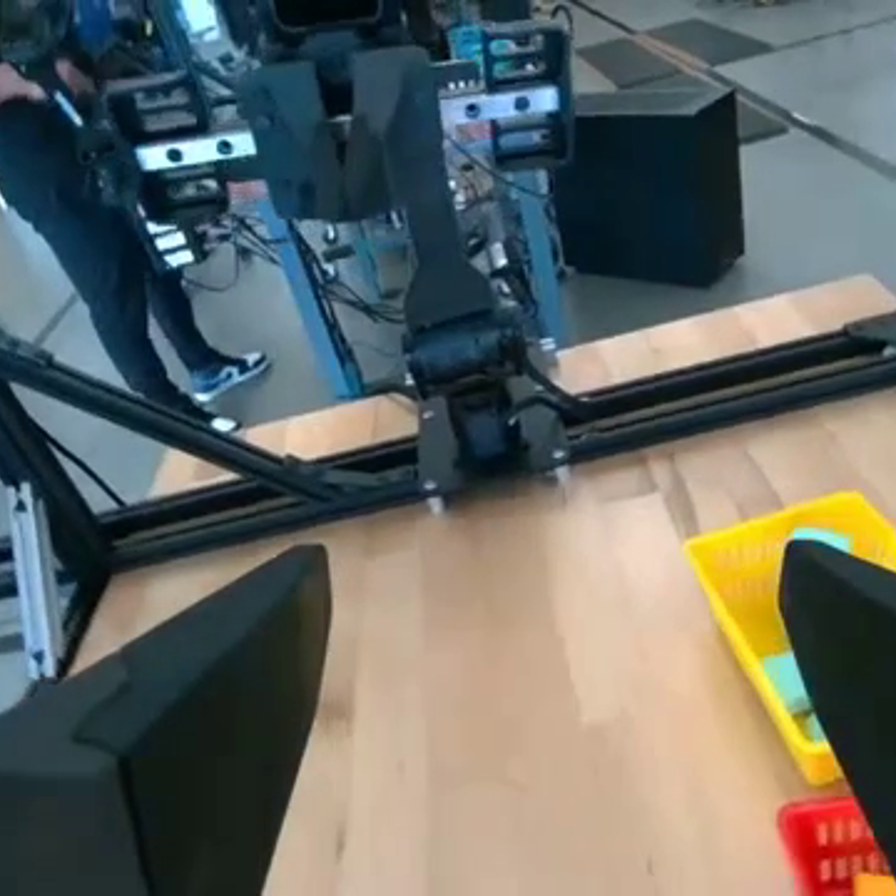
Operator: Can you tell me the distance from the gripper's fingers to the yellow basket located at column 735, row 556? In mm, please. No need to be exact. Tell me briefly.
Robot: My estimate: 408 millimeters.
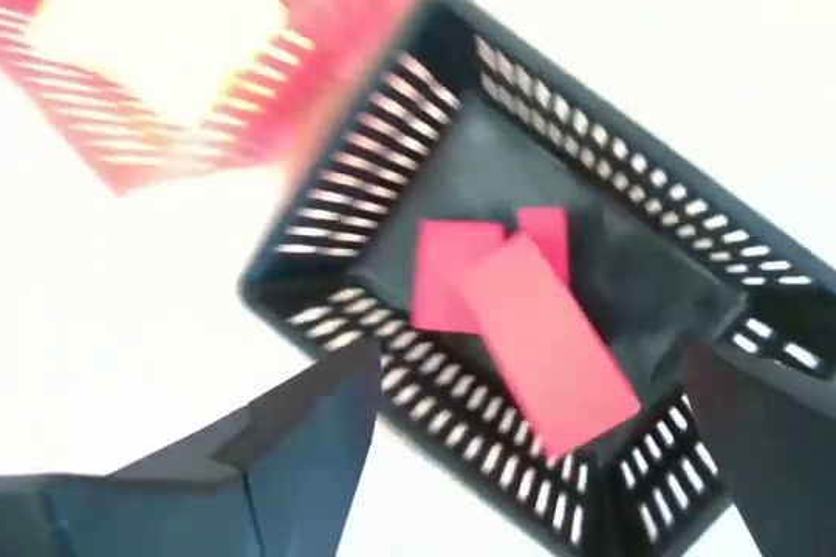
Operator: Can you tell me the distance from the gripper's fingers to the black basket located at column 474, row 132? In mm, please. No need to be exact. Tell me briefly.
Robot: My estimate: 107 millimeters.
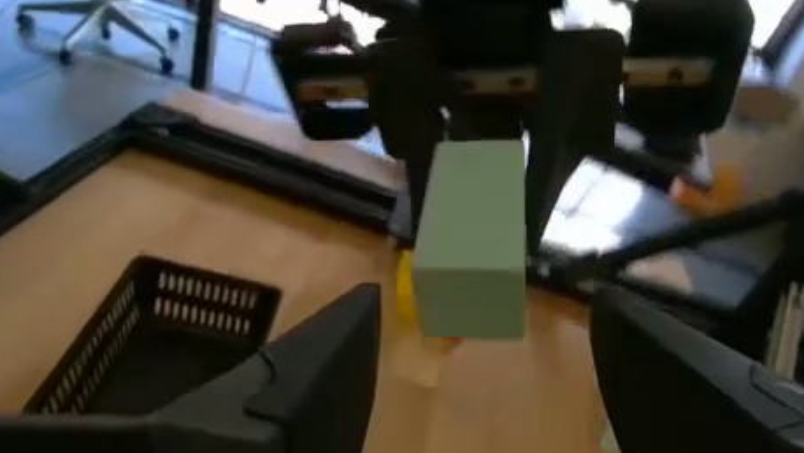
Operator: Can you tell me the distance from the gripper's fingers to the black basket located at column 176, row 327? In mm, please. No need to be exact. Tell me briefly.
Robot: My estimate: 410 millimeters.
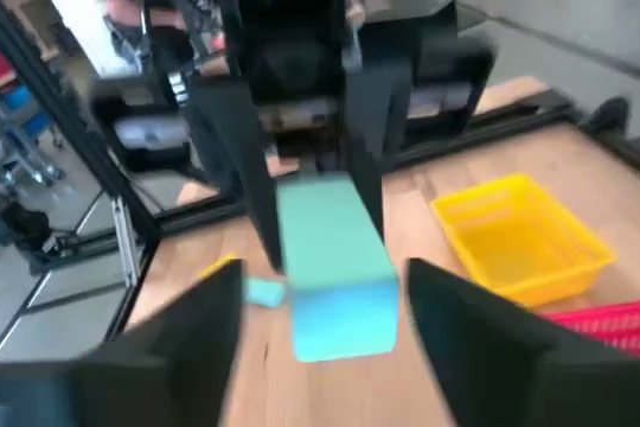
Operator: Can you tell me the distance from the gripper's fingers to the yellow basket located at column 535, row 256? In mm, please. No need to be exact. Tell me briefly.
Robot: My estimate: 400 millimeters.
